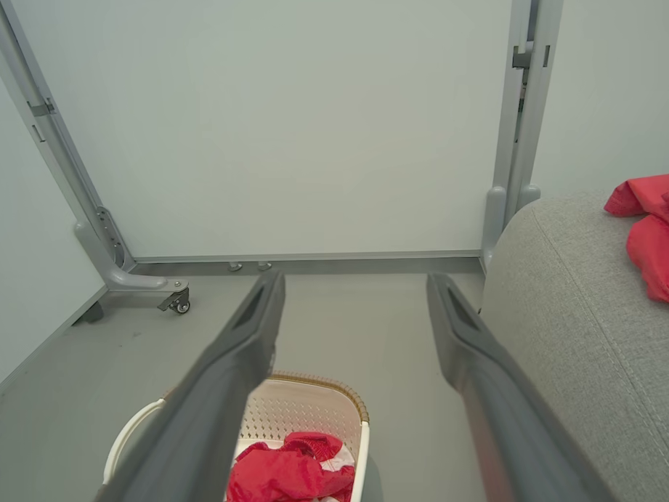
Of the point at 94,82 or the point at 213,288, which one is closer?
the point at 94,82

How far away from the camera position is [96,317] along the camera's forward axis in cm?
88.0

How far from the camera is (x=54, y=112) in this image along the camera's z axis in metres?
0.759

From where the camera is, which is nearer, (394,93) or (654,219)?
(654,219)

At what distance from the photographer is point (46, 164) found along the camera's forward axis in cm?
71.0

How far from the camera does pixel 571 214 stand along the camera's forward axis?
1.323 ft

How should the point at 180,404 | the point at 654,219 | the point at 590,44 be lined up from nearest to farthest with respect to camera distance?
the point at 180,404
the point at 654,219
the point at 590,44

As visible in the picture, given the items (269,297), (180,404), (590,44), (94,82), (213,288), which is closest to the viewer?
(180,404)

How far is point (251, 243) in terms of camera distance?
891 millimetres

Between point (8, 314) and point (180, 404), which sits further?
point (8, 314)

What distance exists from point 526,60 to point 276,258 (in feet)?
2.193

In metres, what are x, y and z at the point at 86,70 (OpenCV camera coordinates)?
(-0.504, -0.366, 0.714)

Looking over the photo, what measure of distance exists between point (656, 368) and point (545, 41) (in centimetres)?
57.5

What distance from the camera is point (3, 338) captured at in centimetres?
63.3

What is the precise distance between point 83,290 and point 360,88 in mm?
741

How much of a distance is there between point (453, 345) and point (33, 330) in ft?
2.854

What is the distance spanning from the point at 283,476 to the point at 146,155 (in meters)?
0.713

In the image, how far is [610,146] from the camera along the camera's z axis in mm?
645

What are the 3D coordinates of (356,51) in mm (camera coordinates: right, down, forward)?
(40, -359, 635)

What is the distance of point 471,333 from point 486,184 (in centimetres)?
71.9

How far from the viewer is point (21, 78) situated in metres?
0.680

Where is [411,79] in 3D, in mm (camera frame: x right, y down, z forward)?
(141, -314, 647)

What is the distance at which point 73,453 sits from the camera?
0.584 m
